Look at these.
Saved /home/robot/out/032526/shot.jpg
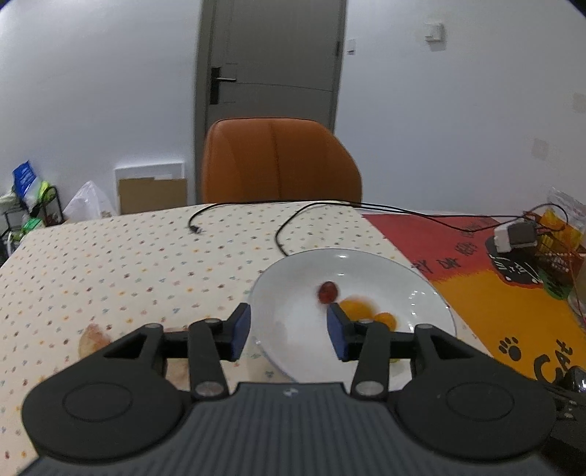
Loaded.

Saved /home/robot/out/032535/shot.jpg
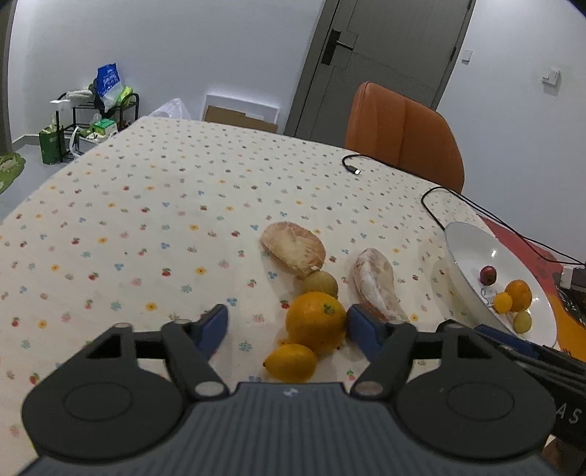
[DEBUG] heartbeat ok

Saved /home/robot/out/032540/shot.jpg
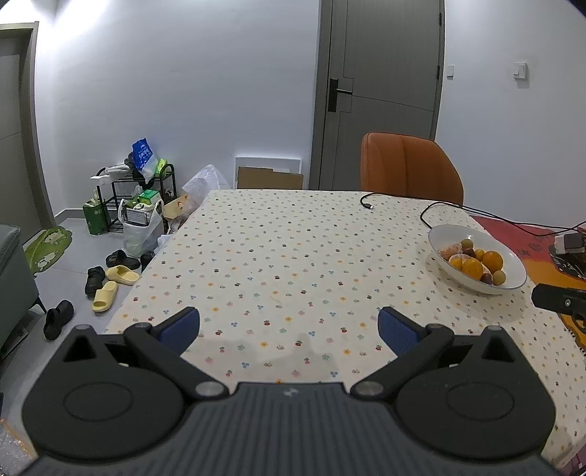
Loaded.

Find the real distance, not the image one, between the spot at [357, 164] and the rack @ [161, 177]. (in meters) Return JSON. {"answer_m": 1.336}
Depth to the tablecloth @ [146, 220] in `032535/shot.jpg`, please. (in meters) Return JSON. {"answer_m": 0.212}
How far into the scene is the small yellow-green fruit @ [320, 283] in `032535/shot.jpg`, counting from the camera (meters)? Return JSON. {"answer_m": 0.182}
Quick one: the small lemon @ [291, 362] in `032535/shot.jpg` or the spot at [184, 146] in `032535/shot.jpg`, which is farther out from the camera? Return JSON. {"answer": "spot at [184, 146] in `032535/shot.jpg`"}
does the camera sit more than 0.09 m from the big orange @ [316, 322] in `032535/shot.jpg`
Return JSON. {"answer": true}
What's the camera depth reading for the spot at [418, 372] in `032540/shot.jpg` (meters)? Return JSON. {"answer_m": 0.067}
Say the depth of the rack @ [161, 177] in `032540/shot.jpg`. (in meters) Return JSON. {"answer_m": 1.647}
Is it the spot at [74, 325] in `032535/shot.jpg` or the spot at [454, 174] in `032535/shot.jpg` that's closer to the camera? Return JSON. {"answer": "spot at [74, 325] in `032535/shot.jpg`"}
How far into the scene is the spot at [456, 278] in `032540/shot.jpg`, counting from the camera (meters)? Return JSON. {"answer_m": 0.355}
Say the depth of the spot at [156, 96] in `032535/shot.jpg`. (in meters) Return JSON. {"answer_m": 1.370}
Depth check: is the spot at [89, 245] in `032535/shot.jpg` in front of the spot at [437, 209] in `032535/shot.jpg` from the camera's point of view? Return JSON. {"answer": true}
